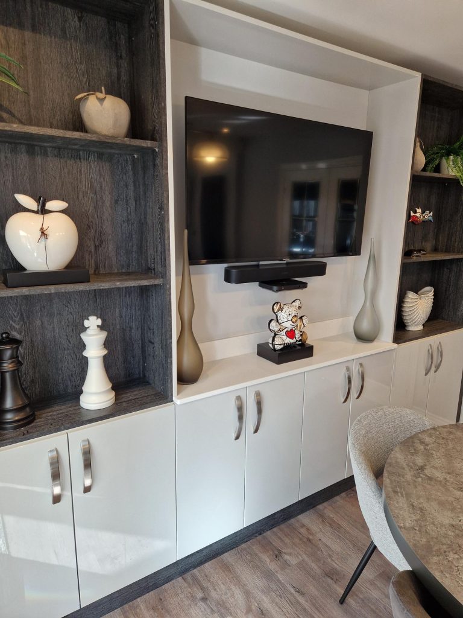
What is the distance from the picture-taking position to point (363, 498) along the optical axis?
4.43 ft

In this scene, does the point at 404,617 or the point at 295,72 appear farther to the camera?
the point at 295,72

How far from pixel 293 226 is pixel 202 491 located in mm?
1334

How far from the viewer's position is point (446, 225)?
9.80ft

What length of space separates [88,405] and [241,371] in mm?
717

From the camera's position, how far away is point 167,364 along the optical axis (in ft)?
5.56

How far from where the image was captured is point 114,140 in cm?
144

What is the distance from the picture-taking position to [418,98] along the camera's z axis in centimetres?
224

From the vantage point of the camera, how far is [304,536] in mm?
2119

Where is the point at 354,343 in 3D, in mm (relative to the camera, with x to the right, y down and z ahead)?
(716, 199, 2463)

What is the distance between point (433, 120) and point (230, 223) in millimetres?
1817

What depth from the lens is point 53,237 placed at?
141 centimetres

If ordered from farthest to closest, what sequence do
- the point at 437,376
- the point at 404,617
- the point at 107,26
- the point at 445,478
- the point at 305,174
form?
the point at 437,376, the point at 305,174, the point at 107,26, the point at 445,478, the point at 404,617

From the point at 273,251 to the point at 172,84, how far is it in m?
0.88

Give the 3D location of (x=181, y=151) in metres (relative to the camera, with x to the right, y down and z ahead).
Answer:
(-0.23, -0.71, 1.91)

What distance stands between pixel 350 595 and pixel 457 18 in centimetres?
250

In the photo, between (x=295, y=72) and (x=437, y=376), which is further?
(x=437, y=376)

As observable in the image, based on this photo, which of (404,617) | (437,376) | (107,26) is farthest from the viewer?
(437,376)

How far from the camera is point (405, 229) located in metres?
2.37

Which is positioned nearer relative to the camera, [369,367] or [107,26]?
[107,26]

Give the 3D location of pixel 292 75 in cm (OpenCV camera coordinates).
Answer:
(31, -120, 217)

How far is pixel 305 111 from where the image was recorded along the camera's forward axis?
2.25 meters

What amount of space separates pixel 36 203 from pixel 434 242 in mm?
2671
